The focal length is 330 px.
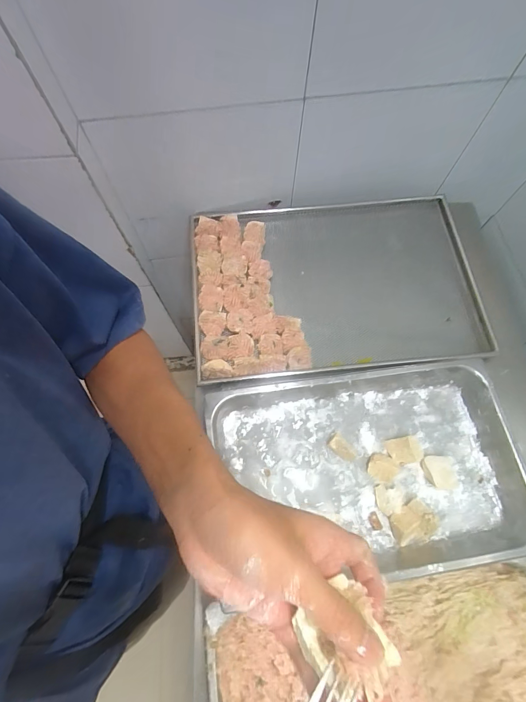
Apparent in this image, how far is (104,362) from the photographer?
0.332 meters

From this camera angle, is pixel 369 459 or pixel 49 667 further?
pixel 369 459

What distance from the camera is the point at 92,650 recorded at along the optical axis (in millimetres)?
383

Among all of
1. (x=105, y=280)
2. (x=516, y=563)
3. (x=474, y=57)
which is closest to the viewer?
(x=105, y=280)

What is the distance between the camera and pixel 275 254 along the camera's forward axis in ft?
2.622

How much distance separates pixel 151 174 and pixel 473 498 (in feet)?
3.072

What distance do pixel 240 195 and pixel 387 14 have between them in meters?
0.487

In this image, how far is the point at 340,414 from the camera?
0.639 meters

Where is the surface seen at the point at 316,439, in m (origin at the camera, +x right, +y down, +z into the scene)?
(0.101, 0.167, 0.621)

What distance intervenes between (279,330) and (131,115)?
1.569 ft

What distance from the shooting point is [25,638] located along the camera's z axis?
0.290 metres

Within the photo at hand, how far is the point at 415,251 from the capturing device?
0.764 meters

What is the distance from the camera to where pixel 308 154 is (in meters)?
0.768

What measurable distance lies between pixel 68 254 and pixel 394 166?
32.57 inches

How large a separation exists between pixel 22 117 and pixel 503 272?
1098 mm

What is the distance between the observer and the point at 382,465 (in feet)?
1.886

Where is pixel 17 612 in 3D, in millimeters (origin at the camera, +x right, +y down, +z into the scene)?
(-195, 208, 263)

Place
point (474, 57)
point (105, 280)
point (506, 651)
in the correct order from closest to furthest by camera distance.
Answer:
point (105, 280) < point (506, 651) < point (474, 57)

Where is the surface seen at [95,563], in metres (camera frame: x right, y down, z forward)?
(-0.178, 0.226, 0.350)

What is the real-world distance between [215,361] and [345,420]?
27.4 centimetres

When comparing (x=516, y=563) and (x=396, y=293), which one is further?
(x=396, y=293)

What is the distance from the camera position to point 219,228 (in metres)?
0.752
